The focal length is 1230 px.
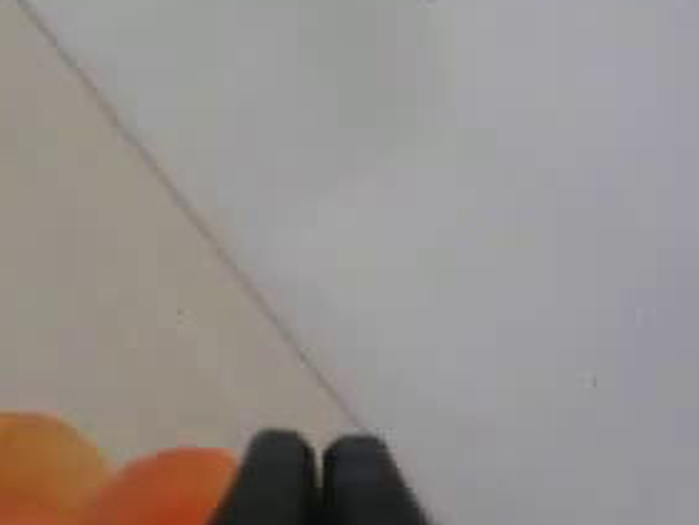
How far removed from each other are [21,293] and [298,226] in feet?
0.37

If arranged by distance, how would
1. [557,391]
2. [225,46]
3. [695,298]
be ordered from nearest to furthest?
[695,298] < [557,391] < [225,46]

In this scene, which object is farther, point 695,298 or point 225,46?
point 225,46

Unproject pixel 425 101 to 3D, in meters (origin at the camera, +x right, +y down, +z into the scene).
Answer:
(0.027, -0.058, 0.439)

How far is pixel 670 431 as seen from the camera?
414 mm

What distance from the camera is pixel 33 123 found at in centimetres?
54.2

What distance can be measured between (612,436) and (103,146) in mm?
261

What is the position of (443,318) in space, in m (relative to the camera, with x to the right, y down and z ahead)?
(0.035, 0.021, 0.468)

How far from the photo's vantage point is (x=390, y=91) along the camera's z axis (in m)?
0.45

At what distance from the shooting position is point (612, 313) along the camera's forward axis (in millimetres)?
414

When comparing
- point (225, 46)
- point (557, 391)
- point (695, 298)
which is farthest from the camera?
point (225, 46)

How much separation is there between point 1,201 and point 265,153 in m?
0.11

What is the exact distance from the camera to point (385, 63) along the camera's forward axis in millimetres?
446

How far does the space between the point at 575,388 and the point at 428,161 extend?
9.6 centimetres

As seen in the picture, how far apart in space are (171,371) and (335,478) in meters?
0.39

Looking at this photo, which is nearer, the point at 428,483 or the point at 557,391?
the point at 557,391

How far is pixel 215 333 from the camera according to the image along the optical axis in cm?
51.2

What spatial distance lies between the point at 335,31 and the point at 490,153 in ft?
0.26

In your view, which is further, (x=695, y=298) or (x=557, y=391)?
(x=557, y=391)

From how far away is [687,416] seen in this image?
0.41 meters

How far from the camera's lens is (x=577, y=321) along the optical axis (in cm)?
42.5

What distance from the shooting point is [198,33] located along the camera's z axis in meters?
0.51

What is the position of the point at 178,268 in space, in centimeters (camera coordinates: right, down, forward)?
(-7.3, 0.3, 52.6)
